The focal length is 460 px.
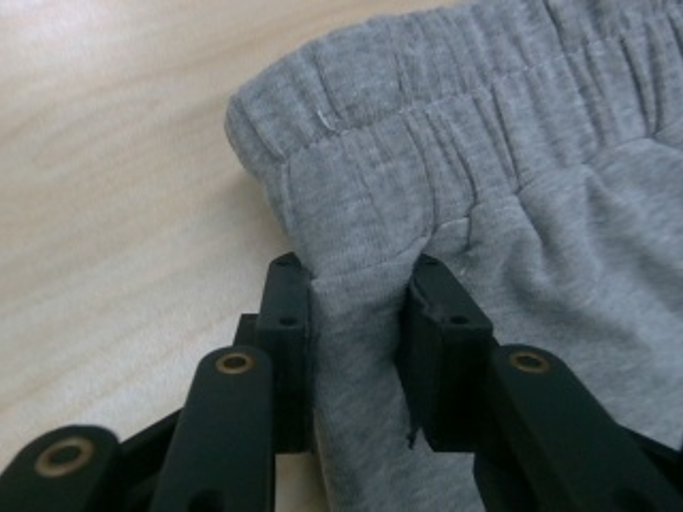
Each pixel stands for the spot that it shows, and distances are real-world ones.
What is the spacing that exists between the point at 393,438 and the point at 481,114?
0.242ft

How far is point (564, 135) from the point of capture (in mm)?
121

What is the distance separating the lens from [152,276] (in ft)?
0.371

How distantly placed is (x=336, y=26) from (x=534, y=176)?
0.259ft

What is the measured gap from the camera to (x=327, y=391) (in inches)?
3.52

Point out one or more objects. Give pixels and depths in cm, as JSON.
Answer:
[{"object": "elastic waistband", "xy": [459, 129], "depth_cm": 10.5}]

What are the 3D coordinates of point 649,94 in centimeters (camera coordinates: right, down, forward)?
(8.3, -4.3, 12.8)

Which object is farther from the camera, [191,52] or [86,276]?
[191,52]

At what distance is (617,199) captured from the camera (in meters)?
0.118

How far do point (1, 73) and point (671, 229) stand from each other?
18.2cm

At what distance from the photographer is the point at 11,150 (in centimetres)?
11.7

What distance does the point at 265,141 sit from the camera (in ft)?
0.282

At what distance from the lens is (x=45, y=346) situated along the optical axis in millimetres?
104

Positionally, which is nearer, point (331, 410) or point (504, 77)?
point (331, 410)

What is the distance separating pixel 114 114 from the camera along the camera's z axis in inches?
4.90

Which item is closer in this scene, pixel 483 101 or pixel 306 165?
pixel 306 165

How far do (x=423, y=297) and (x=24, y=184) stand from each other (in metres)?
0.105

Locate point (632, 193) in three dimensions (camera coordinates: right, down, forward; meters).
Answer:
(0.074, -0.016, 0.122)
